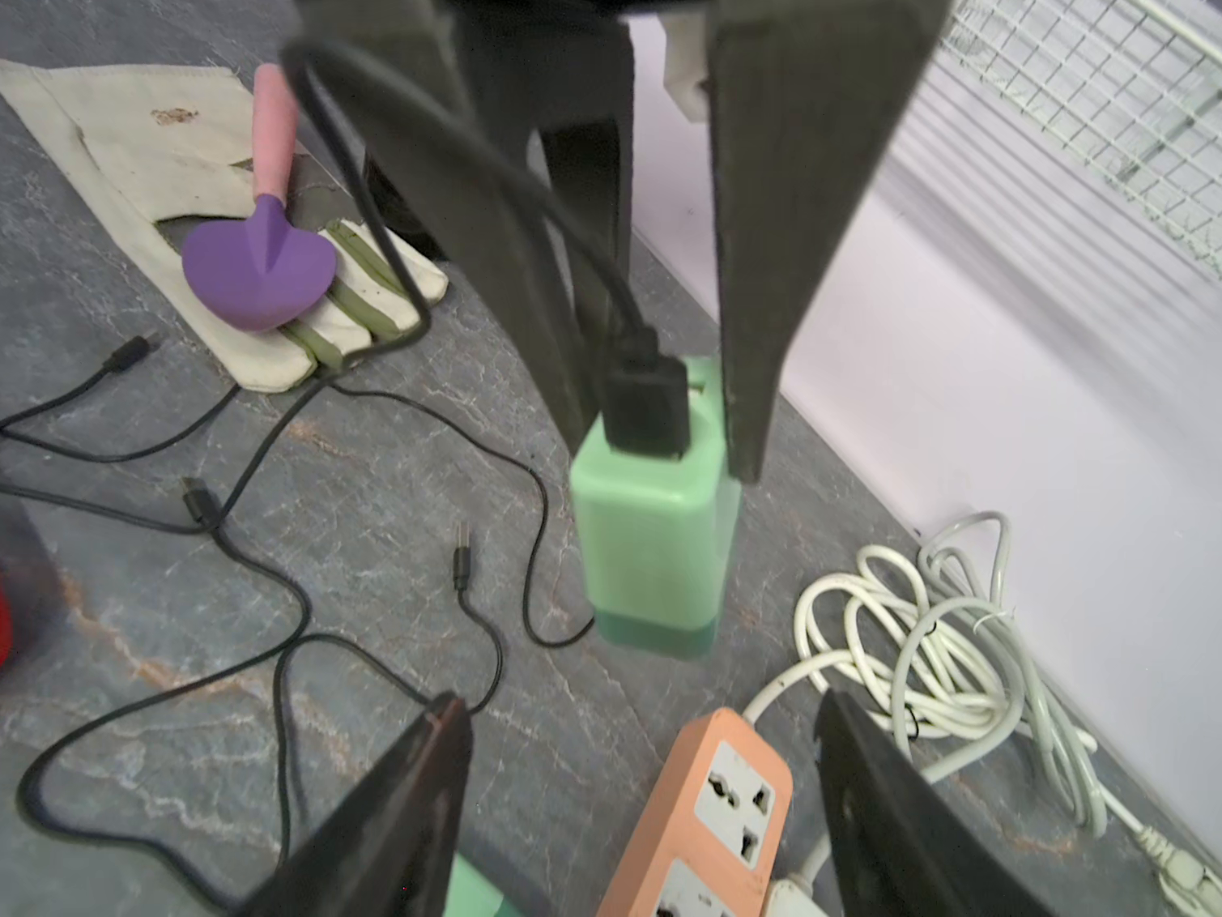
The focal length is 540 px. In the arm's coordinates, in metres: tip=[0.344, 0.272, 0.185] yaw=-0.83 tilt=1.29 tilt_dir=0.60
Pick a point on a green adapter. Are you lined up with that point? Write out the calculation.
Green adapter: pixel (657, 509)
Where the gripper would land if lowered straight down: (437, 874)
Offset right in the image ≈ -0.012 m, after correcting for the viewing angle (in raw pixels, the point is right of the landing spot)
Offset up in the image ≈ 0.020 m
Image right, in the arm's axes = (cos(yaw), sin(yaw)) = (cos(-0.83), sin(-0.83)) = (0.675, -0.738)
Image up, in the arm's axes = (-sin(yaw), cos(yaw)) = (0.738, 0.675)
Move = offset right × image right + offset up × image up = -0.012 × (0.675, -0.738) + 0.020 × (0.738, 0.675) = (0.007, 0.022) m
New position = tip + move = (0.344, 0.272) + (0.007, 0.022) = (0.351, 0.294) m
Distance to move = √(0.007² + 0.022²) = 0.023 m
Lined up (within 0.02 m)? 0.023 ≥ 0.02, so no
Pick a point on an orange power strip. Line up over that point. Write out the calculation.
Orange power strip: pixel (695, 867)
Where the gripper would land if lowered straight down: (437, 874)
Offset right in the image ≈ 0.095 m
Offset up in the image ≈ 0.004 m
Image right, in the arm's axes = (cos(yaw), sin(yaw)) = (cos(-0.83), sin(-0.83)) = (0.675, -0.738)
Image up, in the arm's axes = (-sin(yaw), cos(yaw)) = (0.738, 0.675)
Move = offset right × image right + offset up × image up = 0.095 × (0.675, -0.738) + 0.004 × (0.738, 0.675) = (0.067, -0.067) m
New position = tip + move = (0.344, 0.272) + (0.067, -0.067) = (0.411, 0.205) m
Distance to move = √(0.067² + (-0.067)²) = 0.095 m
Already lined up (within 0.02 m)? 0.095 ≥ 0.02, so no
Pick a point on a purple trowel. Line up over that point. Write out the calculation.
Purple trowel: pixel (257, 266)
Where the gripper would land if lowered straight down: (437, 874)
Offset right in the image ≈ -0.168 m
Offset up in the image ≈ 0.236 m
Image right, in the arm's axes = (cos(yaw), sin(yaw)) = (cos(-0.83), sin(-0.83)) = (0.675, -0.738)
Image up, in the arm's axes = (-sin(yaw), cos(yaw)) = (0.738, 0.675)
Move = offset right × image right + offset up × image up = -0.168 × (0.675, -0.738) + 0.236 × (0.738, 0.675) = (0.061, 0.283) m
New position = tip + move = (0.344, 0.272) + (0.061, 0.283) = (0.405, 0.555) m
Distance to move = √(0.061² + 0.283²) = 0.289 m
Already lined up (within 0.02 m)? 0.289 ≥ 0.02, so no
